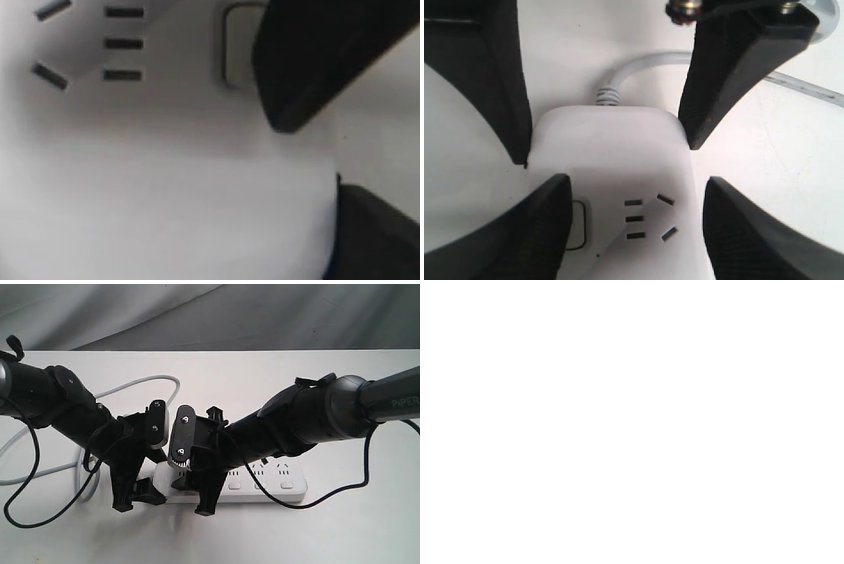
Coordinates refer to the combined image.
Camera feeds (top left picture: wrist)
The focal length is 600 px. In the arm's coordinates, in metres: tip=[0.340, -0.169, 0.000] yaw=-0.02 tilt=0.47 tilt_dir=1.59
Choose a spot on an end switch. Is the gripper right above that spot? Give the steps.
End switch: at (235, 46)
Spot straight below the gripper: (153, 255)
Gap right in the image: about 0.015 m
Gap up in the image: about 0.040 m
Image right, in the arm's axes = (cos(yaw), sin(yaw)) = (cos(-0.02), sin(-0.02)) = (1.000, -0.020)
Image up, in the arm's axes = (-sin(yaw), cos(yaw)) = (0.020, 1.000)
Move = gap right * image right + gap up * image up = 0.015 * (1.000, -0.020) + 0.040 * (0.020, 1.000) = (0.016, 0.040) m
Target = tip + move = (0.340, -0.169) + (0.016, 0.040) = (0.356, -0.129) m
Distance to move = sqrt(0.016^2 + 0.040^2) = 0.043 m
Lined up (within 0.02 m)? 0.043 >= 0.02, so no
